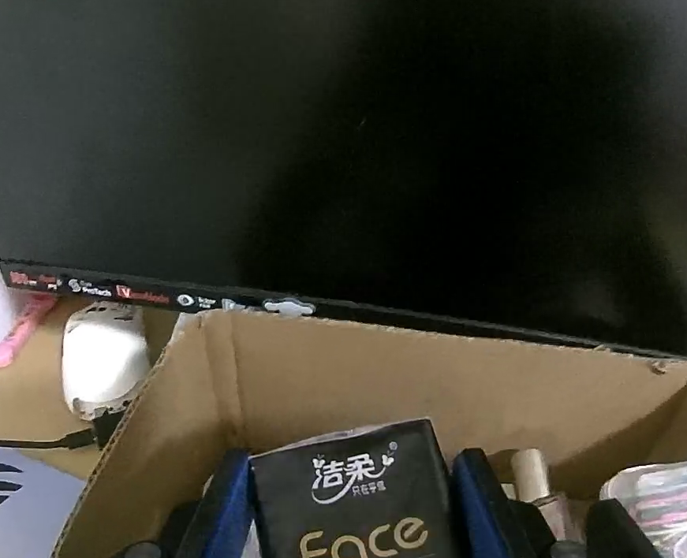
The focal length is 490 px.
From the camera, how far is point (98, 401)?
26.0 centimetres

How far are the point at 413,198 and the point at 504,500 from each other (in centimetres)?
11.1

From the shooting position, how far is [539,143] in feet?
0.491

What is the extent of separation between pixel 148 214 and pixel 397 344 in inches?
4.56

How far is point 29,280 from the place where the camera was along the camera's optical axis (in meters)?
0.227

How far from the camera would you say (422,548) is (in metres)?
0.091

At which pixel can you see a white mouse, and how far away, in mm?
(102, 363), 269 mm

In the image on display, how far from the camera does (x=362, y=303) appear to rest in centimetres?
20.1

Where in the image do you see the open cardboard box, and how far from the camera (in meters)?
(236,371), 0.205 meters

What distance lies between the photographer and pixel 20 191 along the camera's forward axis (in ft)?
0.641

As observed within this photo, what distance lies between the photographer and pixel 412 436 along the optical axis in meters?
0.109

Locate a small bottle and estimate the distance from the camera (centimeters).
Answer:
(535, 489), 18.4 centimeters

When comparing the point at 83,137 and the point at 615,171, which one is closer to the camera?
the point at 615,171

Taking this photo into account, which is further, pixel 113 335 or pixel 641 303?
pixel 113 335

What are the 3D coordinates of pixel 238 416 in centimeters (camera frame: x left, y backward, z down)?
(5.0, -21.9, 6.4)

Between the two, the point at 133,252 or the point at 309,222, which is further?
the point at 133,252

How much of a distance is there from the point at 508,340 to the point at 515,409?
0.101 feet

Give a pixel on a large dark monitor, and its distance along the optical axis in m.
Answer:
(441, 56), 0.140 m

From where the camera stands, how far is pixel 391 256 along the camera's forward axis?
7.31 inches

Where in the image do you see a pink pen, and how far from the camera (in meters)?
[19,332], 0.323 meters

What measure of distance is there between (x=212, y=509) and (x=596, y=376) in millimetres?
166

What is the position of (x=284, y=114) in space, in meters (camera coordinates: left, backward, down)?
(0.020, -0.160, -0.057)
